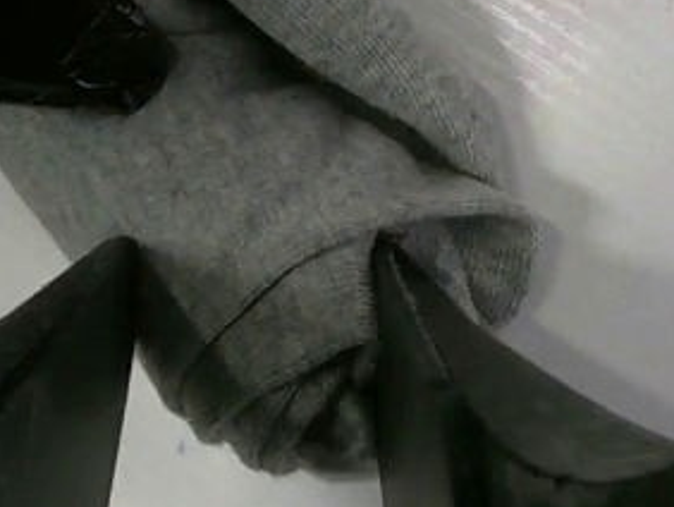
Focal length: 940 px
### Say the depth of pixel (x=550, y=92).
6 inches

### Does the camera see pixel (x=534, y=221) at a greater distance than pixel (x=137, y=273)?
yes

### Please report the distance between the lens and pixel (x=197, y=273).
6 inches

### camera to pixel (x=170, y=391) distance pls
6 inches

